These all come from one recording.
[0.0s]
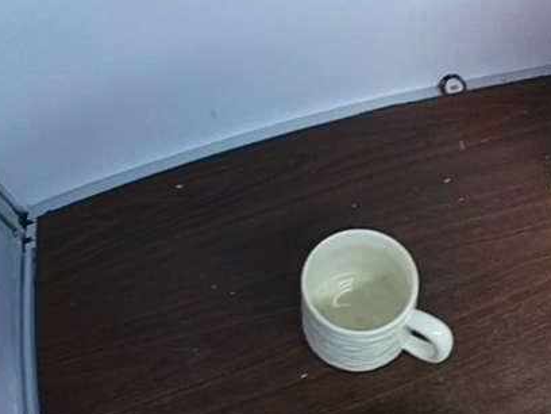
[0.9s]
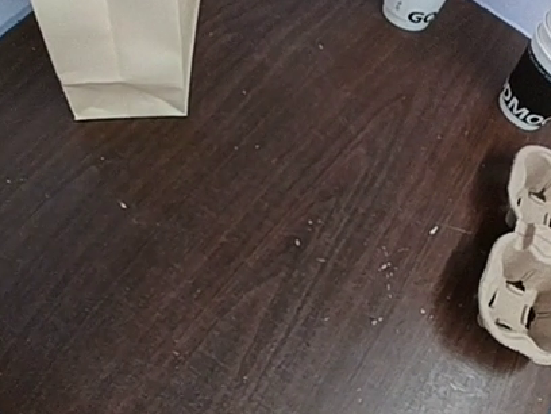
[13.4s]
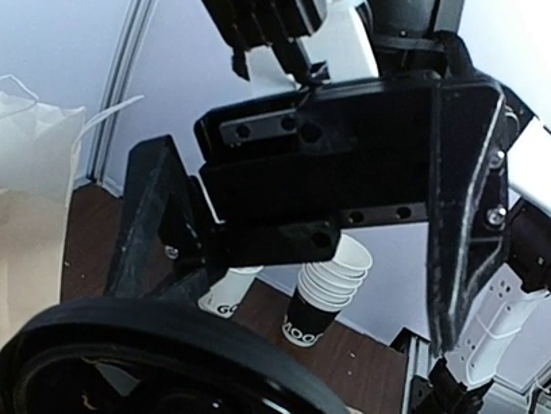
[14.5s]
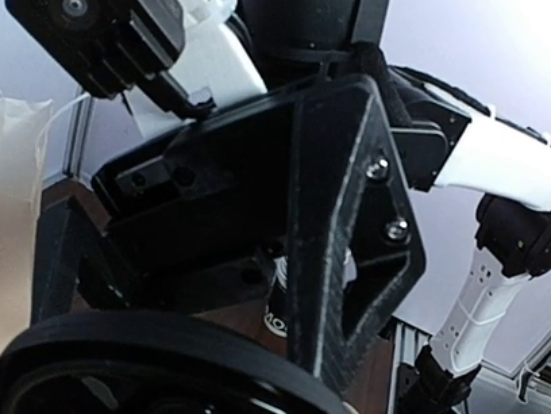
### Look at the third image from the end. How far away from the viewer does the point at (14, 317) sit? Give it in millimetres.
325

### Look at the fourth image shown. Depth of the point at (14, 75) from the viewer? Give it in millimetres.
618

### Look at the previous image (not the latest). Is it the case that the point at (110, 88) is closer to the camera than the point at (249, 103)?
No

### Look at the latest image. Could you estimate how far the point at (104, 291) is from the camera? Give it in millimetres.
159

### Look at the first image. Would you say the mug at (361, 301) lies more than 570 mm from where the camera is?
No

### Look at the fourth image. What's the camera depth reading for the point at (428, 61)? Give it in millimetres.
643

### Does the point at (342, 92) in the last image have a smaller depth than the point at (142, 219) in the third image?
Yes

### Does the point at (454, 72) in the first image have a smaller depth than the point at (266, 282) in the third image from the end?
No

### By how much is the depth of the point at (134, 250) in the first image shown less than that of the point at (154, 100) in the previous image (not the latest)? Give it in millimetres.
346

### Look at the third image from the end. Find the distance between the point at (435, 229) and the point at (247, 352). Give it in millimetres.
198

